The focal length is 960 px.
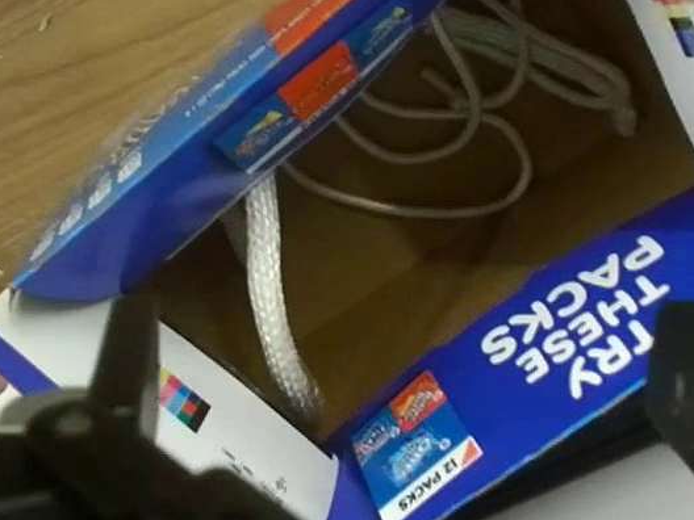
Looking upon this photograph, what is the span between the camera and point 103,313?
368mm

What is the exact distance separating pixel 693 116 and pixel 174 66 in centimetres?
27.4

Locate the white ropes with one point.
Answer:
(266, 275)

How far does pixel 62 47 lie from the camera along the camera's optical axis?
516 mm

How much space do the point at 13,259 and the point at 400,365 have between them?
0.246m

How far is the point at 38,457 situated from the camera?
0.358 feet

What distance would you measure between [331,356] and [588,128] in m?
0.188

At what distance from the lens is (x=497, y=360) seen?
39.2 centimetres

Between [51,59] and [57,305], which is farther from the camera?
[51,59]

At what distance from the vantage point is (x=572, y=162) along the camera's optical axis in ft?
1.805

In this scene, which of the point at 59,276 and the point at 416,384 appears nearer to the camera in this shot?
the point at 59,276

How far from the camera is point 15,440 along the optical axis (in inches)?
4.60

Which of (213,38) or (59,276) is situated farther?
(213,38)

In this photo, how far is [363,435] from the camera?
41.8 centimetres

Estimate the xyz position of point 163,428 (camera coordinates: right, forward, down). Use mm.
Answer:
(-69, 360, 63)

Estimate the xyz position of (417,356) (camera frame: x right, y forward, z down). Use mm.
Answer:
(32, 464, 45)

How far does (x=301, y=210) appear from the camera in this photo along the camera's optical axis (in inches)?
21.83

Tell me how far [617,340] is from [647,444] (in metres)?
0.081
